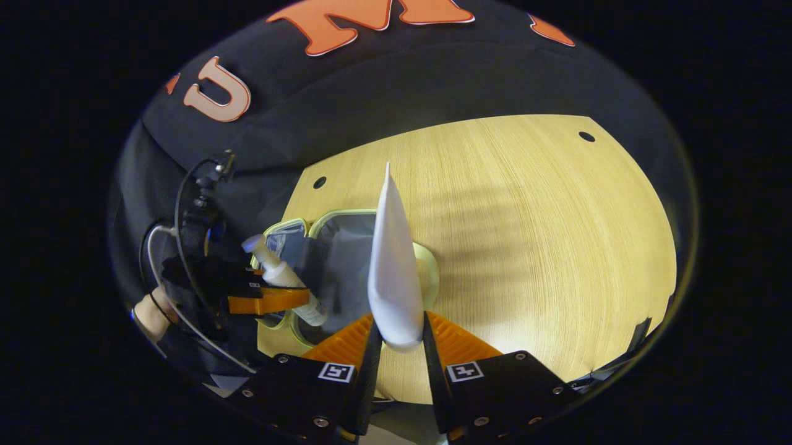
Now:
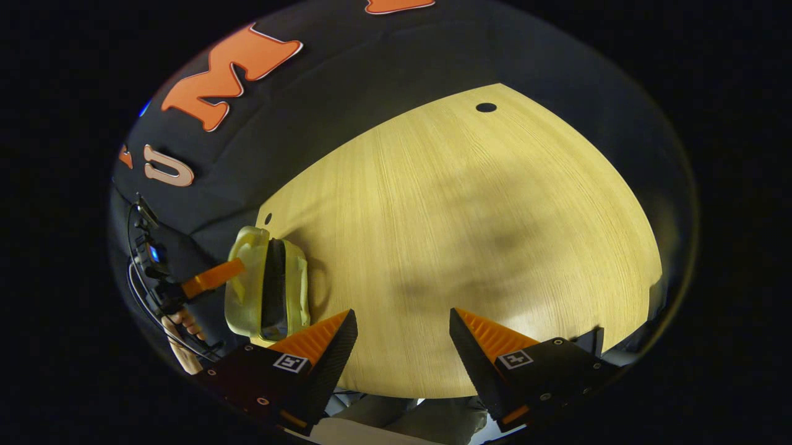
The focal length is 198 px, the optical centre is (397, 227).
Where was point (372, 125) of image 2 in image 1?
[484, 114]
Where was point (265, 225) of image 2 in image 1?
[313, 189]
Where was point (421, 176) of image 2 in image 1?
[542, 176]
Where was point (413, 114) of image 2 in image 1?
[518, 118]
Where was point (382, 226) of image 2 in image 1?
[512, 215]
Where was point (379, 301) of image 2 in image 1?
[513, 295]
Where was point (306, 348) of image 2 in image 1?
on the gripper
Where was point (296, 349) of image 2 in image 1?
on the gripper
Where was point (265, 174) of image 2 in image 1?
[338, 129]
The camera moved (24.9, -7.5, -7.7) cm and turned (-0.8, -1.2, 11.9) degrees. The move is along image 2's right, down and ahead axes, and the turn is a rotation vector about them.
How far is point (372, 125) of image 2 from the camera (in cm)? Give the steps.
Match in image 1: (484, 114)
Lens distortion: too large to triangulate
Depth by eye ≈ 51.0 cm
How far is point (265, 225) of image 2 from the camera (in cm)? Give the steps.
Match in image 1: (313, 189)
Lens distortion: too large to triangulate
Depth by eye ≈ 69.6 cm
